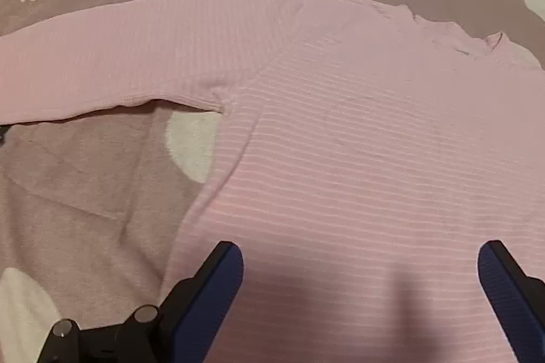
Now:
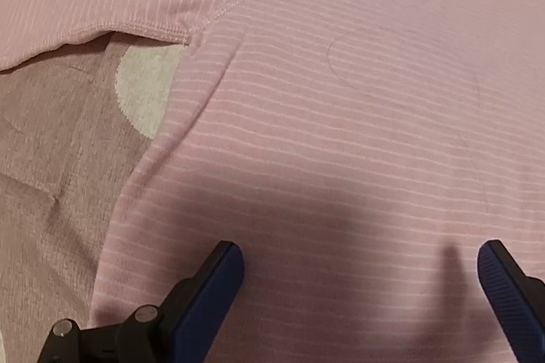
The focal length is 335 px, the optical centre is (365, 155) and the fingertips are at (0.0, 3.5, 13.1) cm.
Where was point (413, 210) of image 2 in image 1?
[389, 229]
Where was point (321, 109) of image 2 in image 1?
[322, 161]
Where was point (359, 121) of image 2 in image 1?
[349, 169]
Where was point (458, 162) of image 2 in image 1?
[423, 195]
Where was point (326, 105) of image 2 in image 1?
[325, 158]
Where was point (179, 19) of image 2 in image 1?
[212, 92]
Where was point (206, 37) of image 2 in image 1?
[235, 108]
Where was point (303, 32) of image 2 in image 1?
[306, 103]
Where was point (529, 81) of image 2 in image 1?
[482, 129]
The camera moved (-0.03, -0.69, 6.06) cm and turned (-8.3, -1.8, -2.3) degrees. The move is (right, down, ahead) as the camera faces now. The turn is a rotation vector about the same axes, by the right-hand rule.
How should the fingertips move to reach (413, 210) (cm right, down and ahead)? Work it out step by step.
Match in image 1: (389, 229)
Lens distortion: small
With the camera's turn undone = (389, 229) rotated by (8.3, 1.8, 2.3) degrees = (397, 181)
Parallax in y = 181 − 210 = -29 px
Pixels from centre = 181 − 155 = 26 px
Depth = (focal length × move down − pixels from centre × move ahead) ÷ parallax = (335 × (-0.69) − 26 × 6.06) ÷ (-29) = (-231.15 − 157.56) ÷ (-29) = -388.71 ÷ (-29) = 13.4 cm
Right of the camera = (x − centre x) × depth ÷ focal length = (413 − 365) × 13.4 ÷ 335 = 1.9 cm
Down from the camera = (y − centre y) × depth ÷ focal length = (210 − 155) × 13.4 ÷ 335 = 2.2 cm
From the fingertips = (right, down, depth) − fingertips = (1.9, 2.2, 13.4) − (0.0, 3.5, 13.1) = (1.9, -1.3, 0.3) cm
Between the fingers? maybe
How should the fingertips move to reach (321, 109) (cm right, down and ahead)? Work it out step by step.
Match in image 1: (322, 161)
Lens distortion: small
With the camera's turn undone = (322, 161) rotated by (8.3, 1.8, 2.3) degrees = (333, 111)
Parallax in x = 333 − 321 = 12 px
Pixels from centre = 333 − 365 = -32 px
Depth = (focal length × move right − pixels from centre × move ahead) ÷ parallax = (335 × (-0.03) − (-32) × 6.06) ÷ 12 = (-10.05 − (-193.92)) ÷ 12 = 183.87 ÷ 12 = 15.3 cm
Right of the camera = (x − centre x) × depth ÷ focal length = (321 − 365) × 15.3 ÷ 335 = -2.0 cm
Down from the camera = (y − centre y) × depth ÷ focal length = (109 − 155) × 15.3 ÷ 335 = -2.1 cm
From the fingertips = (right, down, depth) − fingertips = (-2.0, -2.1, 15.3) − (0.0, 3.5, 13.1) = (-2.0, -5.6, 2.2) cm
Between the fingers? no
